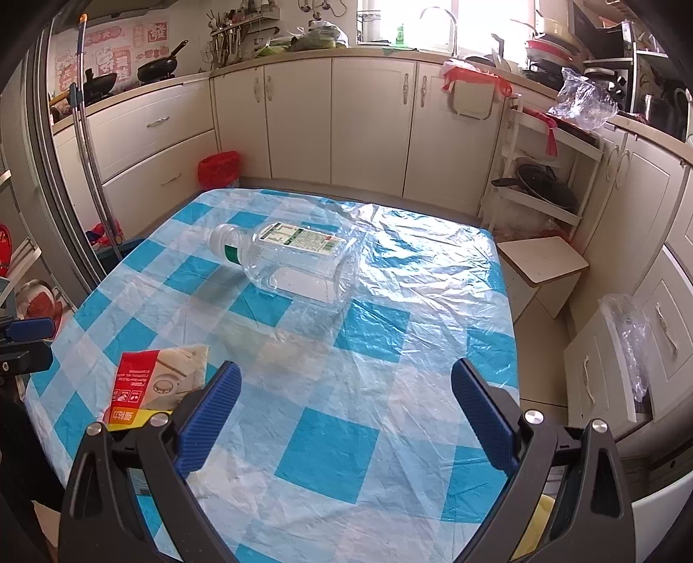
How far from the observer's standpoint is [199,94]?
99.6 centimetres

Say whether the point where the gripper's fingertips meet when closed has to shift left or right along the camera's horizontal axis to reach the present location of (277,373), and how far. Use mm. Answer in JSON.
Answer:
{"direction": "left", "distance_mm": 54}

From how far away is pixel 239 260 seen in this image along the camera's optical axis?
252 millimetres

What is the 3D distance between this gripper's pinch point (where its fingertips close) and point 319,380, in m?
0.07

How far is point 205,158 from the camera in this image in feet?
4.05

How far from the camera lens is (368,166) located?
3.769 ft

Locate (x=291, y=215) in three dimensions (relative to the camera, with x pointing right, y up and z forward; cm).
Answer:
(-7.8, 10.6, 36.3)

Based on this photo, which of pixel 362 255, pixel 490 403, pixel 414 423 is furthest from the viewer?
pixel 362 255

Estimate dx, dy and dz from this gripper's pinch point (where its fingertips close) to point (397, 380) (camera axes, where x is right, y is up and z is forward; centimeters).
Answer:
(3.8, -3.1, 6.3)

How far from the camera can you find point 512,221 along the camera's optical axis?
843 mm

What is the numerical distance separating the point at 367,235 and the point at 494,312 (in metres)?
0.18

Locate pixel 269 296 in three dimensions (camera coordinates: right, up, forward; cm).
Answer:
(-7.5, -0.5, 25.5)

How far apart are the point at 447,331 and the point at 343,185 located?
1.19 m

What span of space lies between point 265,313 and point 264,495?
15.7 centimetres

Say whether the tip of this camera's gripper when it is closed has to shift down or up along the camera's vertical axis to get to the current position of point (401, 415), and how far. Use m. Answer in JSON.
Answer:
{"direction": "down", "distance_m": 0.052}

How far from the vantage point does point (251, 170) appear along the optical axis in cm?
137.0

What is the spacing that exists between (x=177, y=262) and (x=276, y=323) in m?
0.18

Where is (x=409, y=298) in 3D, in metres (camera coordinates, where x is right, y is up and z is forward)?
(0.061, -0.008, 0.254)

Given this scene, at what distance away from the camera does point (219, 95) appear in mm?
1070

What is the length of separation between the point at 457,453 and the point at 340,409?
89 millimetres

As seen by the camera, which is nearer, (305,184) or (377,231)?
(377,231)

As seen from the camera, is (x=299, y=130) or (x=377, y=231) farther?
(x=299, y=130)

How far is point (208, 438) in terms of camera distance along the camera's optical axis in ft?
0.24

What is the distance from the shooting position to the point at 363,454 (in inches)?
5.96

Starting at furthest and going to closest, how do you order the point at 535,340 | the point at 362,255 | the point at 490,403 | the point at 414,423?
the point at 535,340, the point at 362,255, the point at 414,423, the point at 490,403

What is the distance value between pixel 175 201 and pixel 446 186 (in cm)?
137.4

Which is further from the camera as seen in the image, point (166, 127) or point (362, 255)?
point (166, 127)
